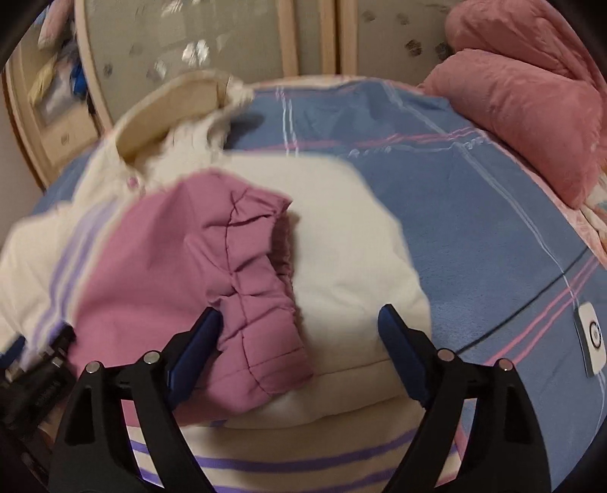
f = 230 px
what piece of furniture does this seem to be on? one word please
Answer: bed
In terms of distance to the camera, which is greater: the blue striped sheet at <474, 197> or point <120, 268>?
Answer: blue striped sheet at <474, 197>
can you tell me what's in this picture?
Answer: a gripper is held over a crumpled cream and pink garment with purple stripes, lying on a blue cover with pink and white lines, with pink cushiony bedding at the upper right.
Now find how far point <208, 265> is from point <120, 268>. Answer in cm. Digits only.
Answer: 5.5
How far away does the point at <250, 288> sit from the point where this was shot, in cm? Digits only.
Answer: 10.2
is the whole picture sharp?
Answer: no, it's a bit soft overall, and the dark thing at the left edge is quite blurry.
